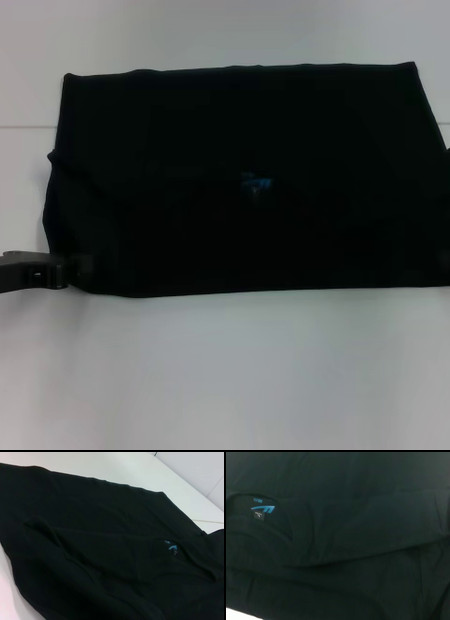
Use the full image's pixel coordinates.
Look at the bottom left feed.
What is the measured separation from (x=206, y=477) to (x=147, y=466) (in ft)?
0.91

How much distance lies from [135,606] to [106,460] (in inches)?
21.46

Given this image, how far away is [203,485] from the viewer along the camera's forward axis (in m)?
0.96

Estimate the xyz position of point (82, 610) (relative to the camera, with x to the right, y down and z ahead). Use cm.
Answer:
(-2.9, 7.7, 22.7)

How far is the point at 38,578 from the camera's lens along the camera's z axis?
0.754 ft

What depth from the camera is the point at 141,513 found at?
0.49 metres

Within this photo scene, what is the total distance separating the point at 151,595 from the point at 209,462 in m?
0.84

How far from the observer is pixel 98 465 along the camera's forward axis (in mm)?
617

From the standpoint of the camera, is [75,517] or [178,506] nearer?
[75,517]

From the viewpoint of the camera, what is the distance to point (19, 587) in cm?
21.5

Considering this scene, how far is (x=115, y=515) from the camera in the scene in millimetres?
424

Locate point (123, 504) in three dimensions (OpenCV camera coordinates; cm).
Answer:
(3.2, -7.3, 48.3)

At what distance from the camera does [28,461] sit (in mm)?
435

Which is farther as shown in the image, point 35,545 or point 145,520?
point 145,520

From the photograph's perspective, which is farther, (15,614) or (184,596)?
(184,596)

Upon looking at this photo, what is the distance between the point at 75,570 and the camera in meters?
0.26

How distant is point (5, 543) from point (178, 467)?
0.98 m

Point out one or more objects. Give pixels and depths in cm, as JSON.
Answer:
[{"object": "label", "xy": [171, 547], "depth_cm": 43.0}]
